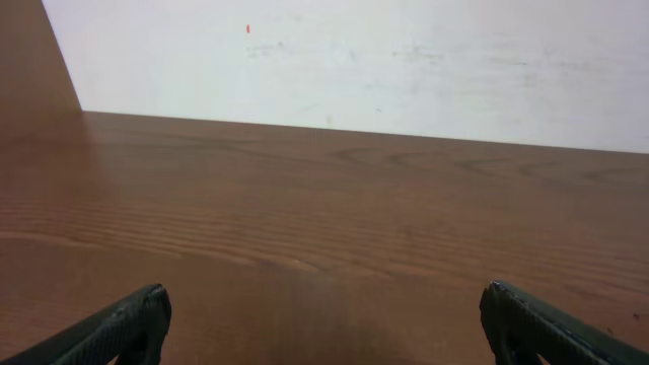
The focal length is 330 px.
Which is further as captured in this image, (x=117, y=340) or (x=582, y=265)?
(x=582, y=265)

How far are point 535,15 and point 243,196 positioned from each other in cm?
48.6

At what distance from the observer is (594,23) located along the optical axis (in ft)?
1.54

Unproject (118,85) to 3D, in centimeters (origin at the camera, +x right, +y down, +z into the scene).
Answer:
(-38.3, -17.9, 59.8)

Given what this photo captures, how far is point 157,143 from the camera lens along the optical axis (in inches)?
21.40

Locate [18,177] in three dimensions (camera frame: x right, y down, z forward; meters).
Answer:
(-0.426, -0.007, 0.450)

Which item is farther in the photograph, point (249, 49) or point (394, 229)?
point (249, 49)

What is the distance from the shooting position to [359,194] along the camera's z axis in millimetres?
438

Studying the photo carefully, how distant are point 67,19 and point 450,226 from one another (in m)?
0.69

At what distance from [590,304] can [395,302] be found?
0.18 meters

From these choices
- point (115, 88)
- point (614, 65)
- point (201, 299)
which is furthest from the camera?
point (115, 88)

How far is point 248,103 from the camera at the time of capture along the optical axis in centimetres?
58.6

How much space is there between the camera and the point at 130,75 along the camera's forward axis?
1.917ft

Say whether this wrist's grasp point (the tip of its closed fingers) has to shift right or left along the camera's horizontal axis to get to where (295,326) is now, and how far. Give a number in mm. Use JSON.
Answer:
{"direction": "left", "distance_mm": 25}

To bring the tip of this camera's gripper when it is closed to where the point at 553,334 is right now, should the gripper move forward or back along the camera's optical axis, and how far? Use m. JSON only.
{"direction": "back", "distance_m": 0.028}

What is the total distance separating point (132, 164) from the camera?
1.590 feet

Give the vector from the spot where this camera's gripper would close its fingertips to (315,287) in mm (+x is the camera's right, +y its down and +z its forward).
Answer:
(-9, 64, 213)

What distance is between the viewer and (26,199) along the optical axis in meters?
0.41

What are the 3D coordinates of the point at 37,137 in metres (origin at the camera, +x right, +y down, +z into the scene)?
(-0.491, -0.078, 0.552)

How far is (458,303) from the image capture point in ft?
0.97

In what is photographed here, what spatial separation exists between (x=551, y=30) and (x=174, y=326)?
23.85 inches

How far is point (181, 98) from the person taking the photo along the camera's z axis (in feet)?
1.96

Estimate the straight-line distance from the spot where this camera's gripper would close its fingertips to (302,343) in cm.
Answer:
19.1

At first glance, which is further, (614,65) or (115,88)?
(115,88)

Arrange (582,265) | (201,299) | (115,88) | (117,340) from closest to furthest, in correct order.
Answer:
(117,340) < (201,299) < (582,265) < (115,88)

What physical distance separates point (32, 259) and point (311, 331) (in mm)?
292

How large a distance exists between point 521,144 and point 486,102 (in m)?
0.11
